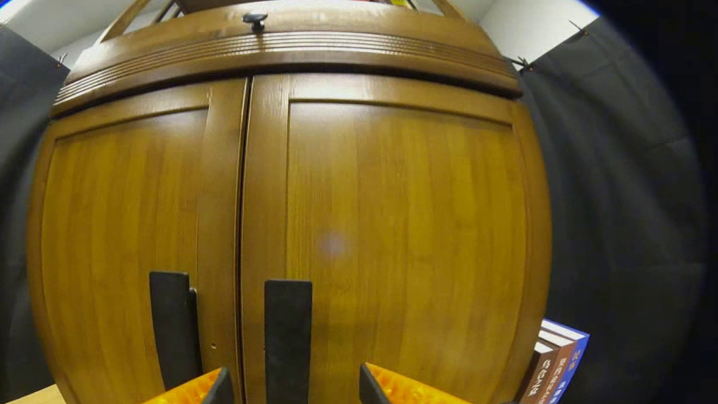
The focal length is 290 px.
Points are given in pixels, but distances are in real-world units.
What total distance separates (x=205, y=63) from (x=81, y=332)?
0.346 metres

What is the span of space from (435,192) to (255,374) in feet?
0.753

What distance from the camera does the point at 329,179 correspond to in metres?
0.214

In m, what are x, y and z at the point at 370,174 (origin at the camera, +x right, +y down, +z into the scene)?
(0.010, -0.024, 0.219)

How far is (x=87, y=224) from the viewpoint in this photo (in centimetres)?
16.7

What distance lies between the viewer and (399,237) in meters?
0.214

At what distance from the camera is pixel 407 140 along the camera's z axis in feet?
0.752

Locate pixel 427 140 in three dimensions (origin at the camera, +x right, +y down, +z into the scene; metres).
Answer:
(0.061, -0.060, 0.232)

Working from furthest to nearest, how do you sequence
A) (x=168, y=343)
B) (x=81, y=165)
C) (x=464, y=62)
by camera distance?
(x=464, y=62)
(x=81, y=165)
(x=168, y=343)

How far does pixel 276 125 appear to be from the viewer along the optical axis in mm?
216

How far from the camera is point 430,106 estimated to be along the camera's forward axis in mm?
238

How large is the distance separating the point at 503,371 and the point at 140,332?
0.362 metres

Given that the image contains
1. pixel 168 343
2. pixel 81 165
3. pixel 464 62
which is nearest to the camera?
pixel 168 343

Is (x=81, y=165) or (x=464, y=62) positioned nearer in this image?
(x=81, y=165)

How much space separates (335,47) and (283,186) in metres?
0.171

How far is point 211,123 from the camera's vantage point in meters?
0.209

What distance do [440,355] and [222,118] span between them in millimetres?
304

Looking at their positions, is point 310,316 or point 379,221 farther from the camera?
point 379,221

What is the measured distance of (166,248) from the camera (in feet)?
0.606

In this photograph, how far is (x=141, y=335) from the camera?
162 mm

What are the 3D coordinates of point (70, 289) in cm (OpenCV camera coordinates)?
(-28.3, 9.0, 14.9)

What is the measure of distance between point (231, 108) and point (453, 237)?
0.225 m
